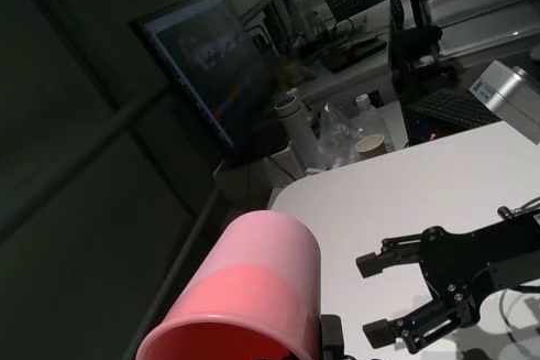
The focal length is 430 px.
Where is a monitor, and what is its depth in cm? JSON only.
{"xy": [199, 42], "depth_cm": 111.4}
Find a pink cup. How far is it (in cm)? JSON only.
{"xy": [248, 308], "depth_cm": 13.7}
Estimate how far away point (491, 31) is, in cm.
297.5
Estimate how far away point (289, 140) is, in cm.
123.7
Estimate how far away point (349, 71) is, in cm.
153.9
